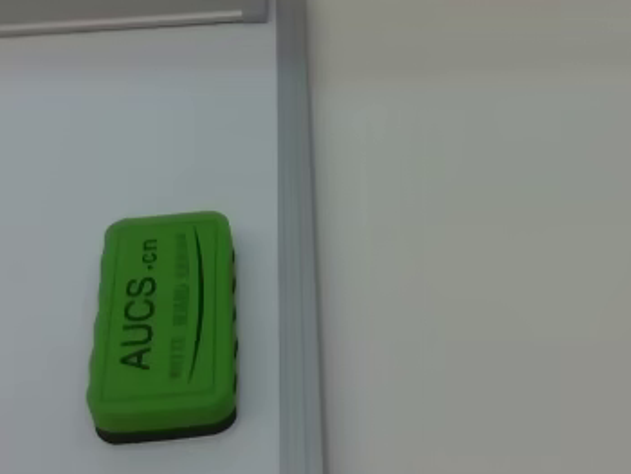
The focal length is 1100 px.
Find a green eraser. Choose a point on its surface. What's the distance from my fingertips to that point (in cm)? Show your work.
Where the fingertips would meet: pixel (357, 473), depth ≈ 12.0 cm
Green eraser: pixel (163, 363), depth ≈ 43.4 cm
Ahead = object depth − fingertip depth = 43.4 − 12.0 = 31.4 cm
Right of the fingertips ≈ -7.0 cm
Down from the fingertips ≈ 3.5 cm
Total distance = √(ahead² + right² + down²) = √(31.4² + (-7.0)² + 3.5²) = 32.4 cm
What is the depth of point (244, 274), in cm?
49.5
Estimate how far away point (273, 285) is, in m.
0.491
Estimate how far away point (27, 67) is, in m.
0.604
